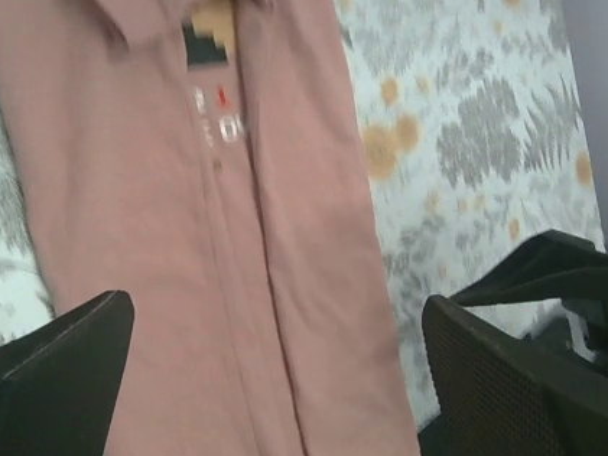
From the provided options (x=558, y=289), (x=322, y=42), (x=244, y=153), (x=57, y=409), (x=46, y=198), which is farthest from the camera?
(x=322, y=42)

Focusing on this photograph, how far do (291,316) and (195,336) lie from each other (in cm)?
7.5

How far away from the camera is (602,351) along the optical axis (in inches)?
14.65

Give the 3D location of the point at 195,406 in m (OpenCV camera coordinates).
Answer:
(-0.067, 0.110, 0.345)

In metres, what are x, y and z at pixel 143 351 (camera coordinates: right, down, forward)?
(-0.093, 0.071, 0.322)

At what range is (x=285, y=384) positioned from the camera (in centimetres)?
39.2

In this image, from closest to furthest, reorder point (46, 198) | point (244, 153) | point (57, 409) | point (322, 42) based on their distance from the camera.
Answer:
point (57, 409) < point (46, 198) < point (244, 153) < point (322, 42)

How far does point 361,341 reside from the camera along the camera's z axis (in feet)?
1.429

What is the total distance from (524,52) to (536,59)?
0.96 inches

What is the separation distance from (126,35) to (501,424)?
0.947 feet

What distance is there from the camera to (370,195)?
43.8cm

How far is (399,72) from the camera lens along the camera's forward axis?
1.578 feet

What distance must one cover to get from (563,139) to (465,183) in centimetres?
20.4

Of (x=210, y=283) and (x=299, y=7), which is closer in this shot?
(x=210, y=283)

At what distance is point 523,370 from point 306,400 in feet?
1.070

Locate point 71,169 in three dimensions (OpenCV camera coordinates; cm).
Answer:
(-12.5, -3.1, 29.8)

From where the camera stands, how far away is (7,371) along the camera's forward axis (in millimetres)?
88

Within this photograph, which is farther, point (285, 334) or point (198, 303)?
point (285, 334)

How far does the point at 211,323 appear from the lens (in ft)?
1.150

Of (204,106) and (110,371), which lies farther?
(204,106)

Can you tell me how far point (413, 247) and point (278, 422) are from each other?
0.621 feet

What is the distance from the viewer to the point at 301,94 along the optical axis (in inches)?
15.59

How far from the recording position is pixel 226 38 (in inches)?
14.38
